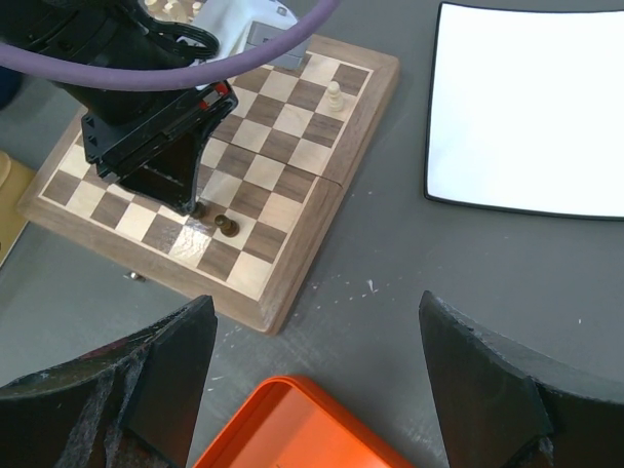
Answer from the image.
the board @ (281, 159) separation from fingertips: 245 mm
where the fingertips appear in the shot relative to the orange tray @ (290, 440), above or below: Above
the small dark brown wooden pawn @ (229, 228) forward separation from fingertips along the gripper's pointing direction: 156 mm
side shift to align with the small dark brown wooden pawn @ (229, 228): Left by 81 mm
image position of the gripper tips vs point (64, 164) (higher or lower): Lower
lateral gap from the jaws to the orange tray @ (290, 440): Left by 26 mm
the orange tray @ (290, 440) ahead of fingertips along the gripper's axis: 9 mm
